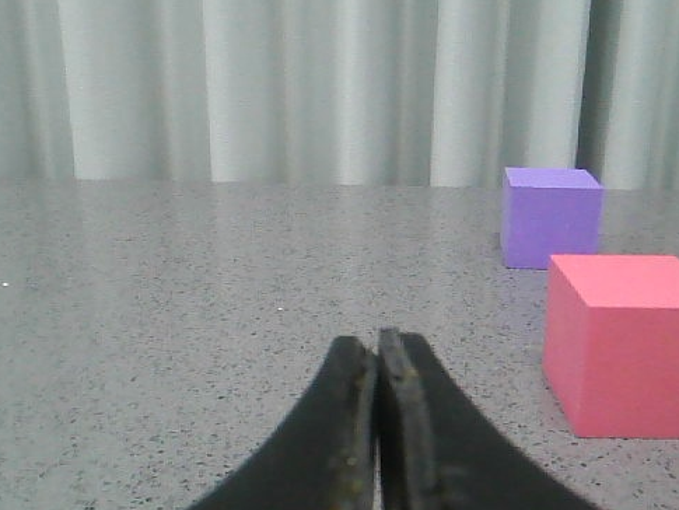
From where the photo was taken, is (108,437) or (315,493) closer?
(315,493)

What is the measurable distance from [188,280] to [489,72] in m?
0.383

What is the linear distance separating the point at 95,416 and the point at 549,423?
0.653 feet

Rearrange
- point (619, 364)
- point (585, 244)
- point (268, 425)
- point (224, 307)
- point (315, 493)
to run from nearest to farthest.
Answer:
point (315, 493)
point (619, 364)
point (268, 425)
point (224, 307)
point (585, 244)

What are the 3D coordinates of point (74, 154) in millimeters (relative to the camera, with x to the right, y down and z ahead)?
(-275, -105, 731)

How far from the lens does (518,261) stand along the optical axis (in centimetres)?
47.7

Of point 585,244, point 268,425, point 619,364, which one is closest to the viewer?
point 619,364

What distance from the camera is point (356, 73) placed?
673mm

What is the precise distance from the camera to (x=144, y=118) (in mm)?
739

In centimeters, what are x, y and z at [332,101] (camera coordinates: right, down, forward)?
(-0.7, -15.9, 70.5)

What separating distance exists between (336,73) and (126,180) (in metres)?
0.250

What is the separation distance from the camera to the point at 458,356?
1.178 feet

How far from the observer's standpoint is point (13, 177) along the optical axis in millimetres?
755

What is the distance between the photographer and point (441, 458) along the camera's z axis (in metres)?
0.078

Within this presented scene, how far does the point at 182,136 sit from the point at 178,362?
438 millimetres

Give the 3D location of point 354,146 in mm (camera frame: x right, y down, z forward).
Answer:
(16, -112, 701)

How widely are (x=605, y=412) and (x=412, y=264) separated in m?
0.219

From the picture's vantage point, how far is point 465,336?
38.0 centimetres

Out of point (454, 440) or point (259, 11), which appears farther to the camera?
point (259, 11)

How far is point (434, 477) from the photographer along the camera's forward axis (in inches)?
2.93

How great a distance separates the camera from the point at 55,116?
74.0cm

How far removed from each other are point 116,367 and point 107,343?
0.097 ft

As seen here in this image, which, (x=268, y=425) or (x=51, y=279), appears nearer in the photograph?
(x=268, y=425)
